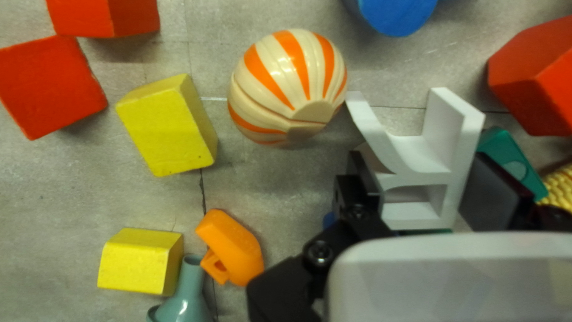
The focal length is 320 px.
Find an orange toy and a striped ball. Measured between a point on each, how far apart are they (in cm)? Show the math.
Orange toy: at (232, 247), depth ≈ 19.8 cm
Striped ball: at (288, 87), depth ≈ 12.4 cm
Offset across the image ≈ 8.9 cm
Depth offset = 19.8 - 12.4 = 7.4 cm
Straight-line distance = sqrt(offset across the image^2 + depth offset^2) = sqrt(8.9^2 + 7.4^2) = 11.6 cm
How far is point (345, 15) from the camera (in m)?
0.154
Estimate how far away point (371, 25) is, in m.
0.119
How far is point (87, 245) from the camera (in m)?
0.231
